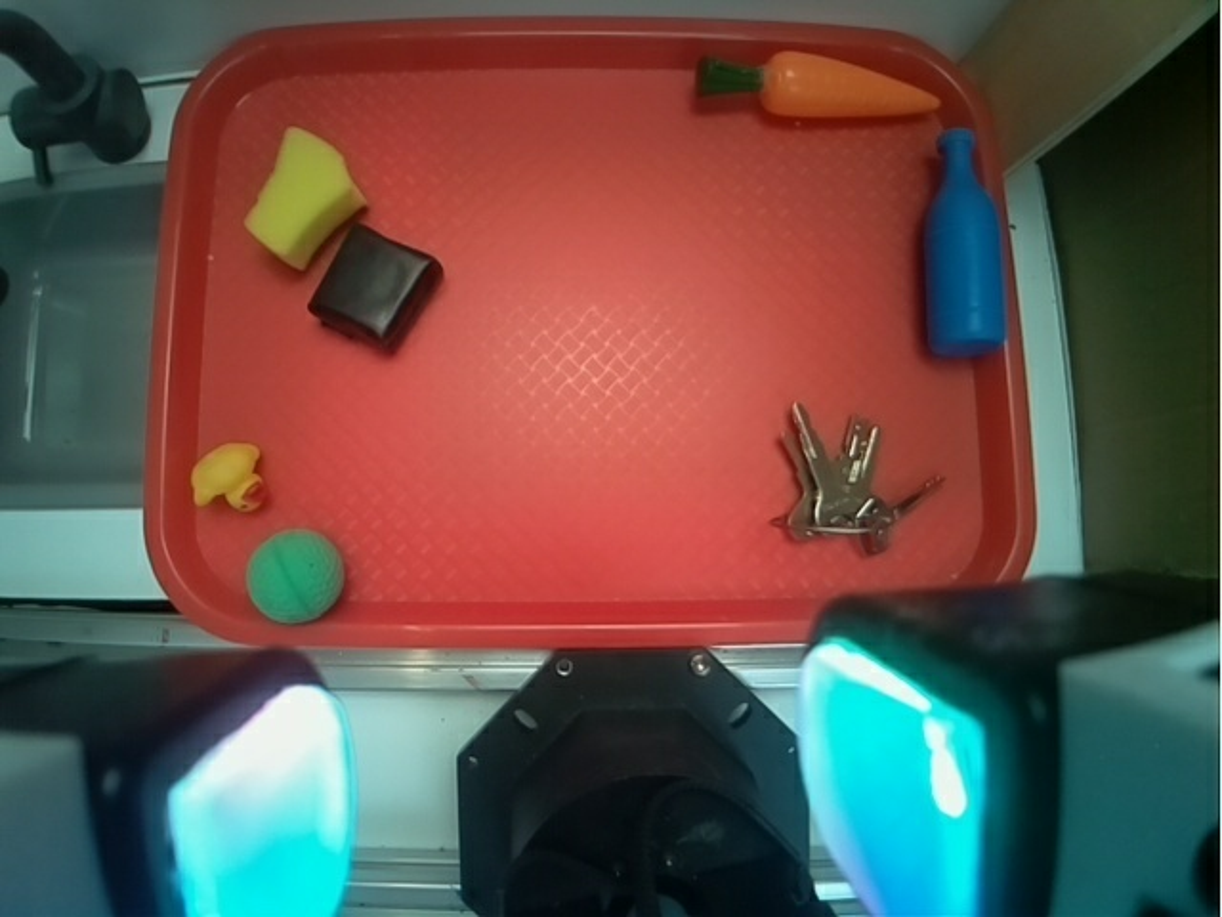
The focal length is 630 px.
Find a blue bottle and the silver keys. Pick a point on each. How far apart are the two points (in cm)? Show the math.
Blue bottle: pixel (965, 247), depth ≈ 27.8 cm
Silver keys: pixel (841, 484), depth ≈ 29.2 cm
Offset in the image plane ≈ 12.2 cm
Depth offset = 29.2 − 27.8 = 1.4 cm
Distance = √(offset in the image plane² + depth offset²) = √(12.2² + 1.4²) = 12.3 cm
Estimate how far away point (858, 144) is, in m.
0.312
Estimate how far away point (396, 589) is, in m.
0.287
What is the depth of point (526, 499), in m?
0.292
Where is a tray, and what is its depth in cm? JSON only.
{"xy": [575, 344], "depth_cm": 29.8}
